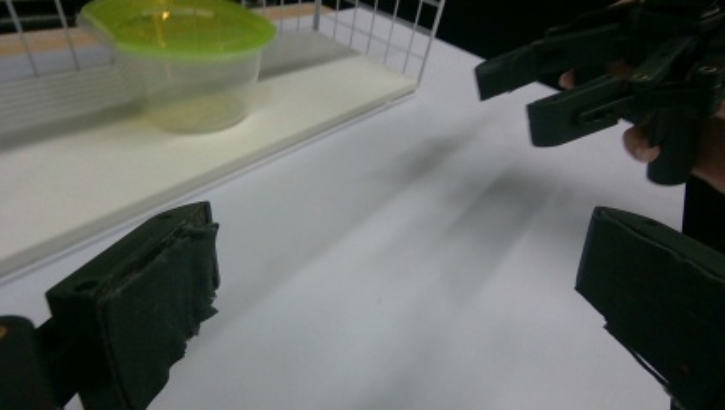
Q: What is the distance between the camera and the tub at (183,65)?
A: About 21.3 centimetres.
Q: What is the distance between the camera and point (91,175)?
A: About 20.6 centimetres.
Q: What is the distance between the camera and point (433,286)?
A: About 21.4 centimetres.
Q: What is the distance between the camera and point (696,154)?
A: About 22.9 centimetres.
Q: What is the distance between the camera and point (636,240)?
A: About 7.3 centimetres.
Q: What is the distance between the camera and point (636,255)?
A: About 7.3 centimetres.
